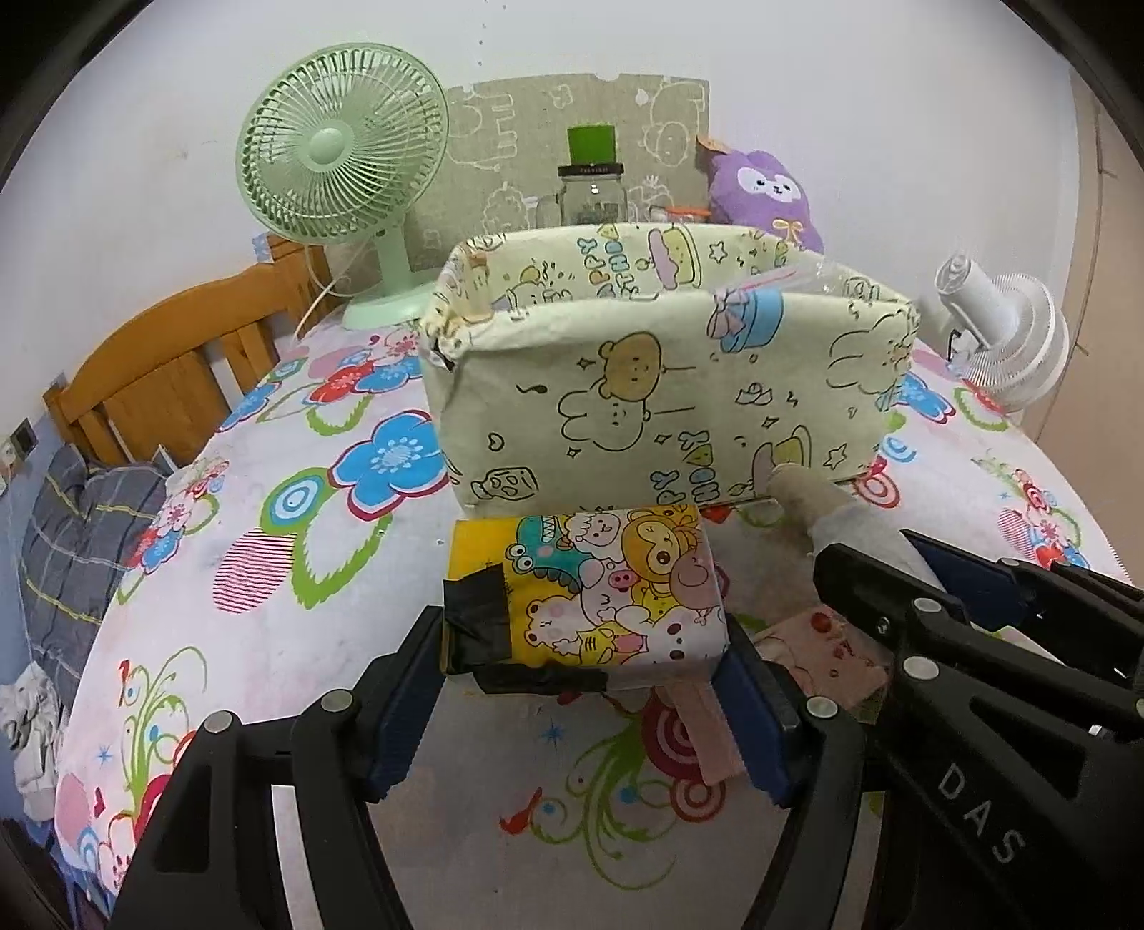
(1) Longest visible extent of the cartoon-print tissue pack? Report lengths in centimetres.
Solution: Maybe 7.2 centimetres.
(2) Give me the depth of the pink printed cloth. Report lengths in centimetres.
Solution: Somewhere near 12.7 centimetres.
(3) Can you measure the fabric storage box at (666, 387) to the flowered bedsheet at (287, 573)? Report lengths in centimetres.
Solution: Best guess: 18.8 centimetres.
